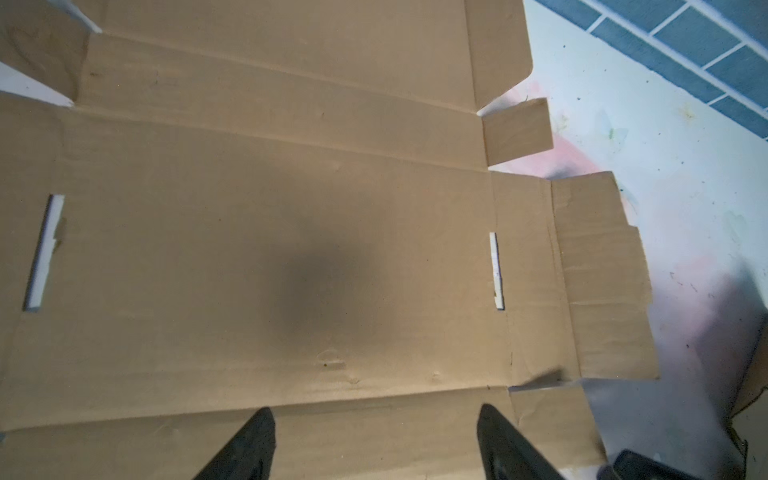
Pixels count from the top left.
(1) For the tool to point directly at the cardboard sheet located at column 412, row 435, does it move up or down in the camera picture?
Solution: Should be down.
(2) Determine whether the gripper is lined up with the box located at column 268, row 155 to a tolerance of 4.5 centimetres. Reply YES or NO.
Solution: NO
(3) Going 11 centimetres along the direction the fingers point: short of the cardboard sheet located at column 412, row 435 still? Reply YES or NO.
Solution: NO
(4) For the next grasp on the cardboard sheet located at column 412, row 435, shift left or shift right?
Solution: Pretty sure it's right.
(5) Along the direction of approach, how far does the box located at column 268, row 155 lie ahead of the tips?
Solution: 13.2 centimetres more.
